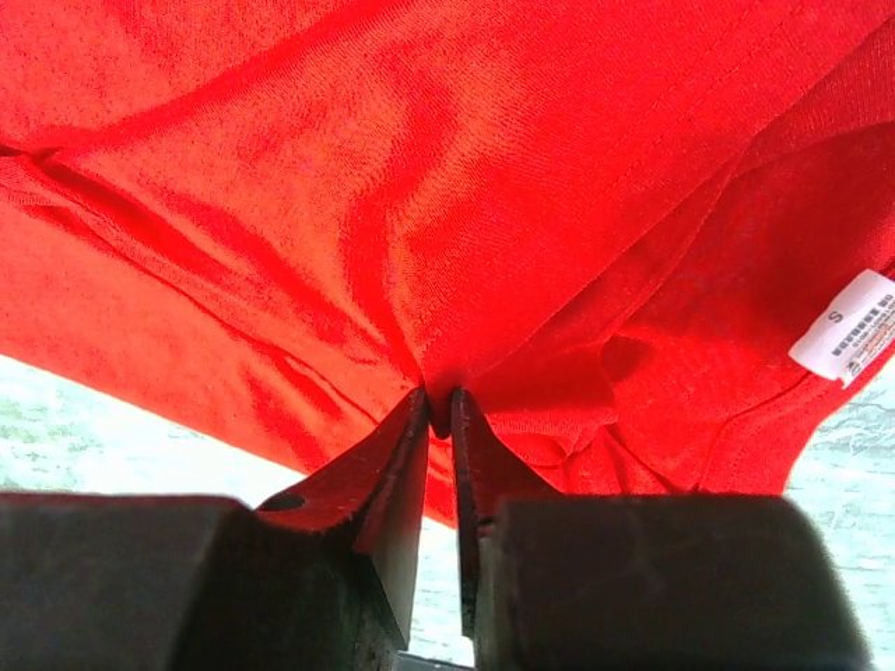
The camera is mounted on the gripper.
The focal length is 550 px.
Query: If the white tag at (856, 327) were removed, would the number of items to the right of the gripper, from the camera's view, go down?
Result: yes
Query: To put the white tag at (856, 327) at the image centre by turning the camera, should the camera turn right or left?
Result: right
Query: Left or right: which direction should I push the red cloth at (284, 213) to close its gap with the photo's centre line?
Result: right
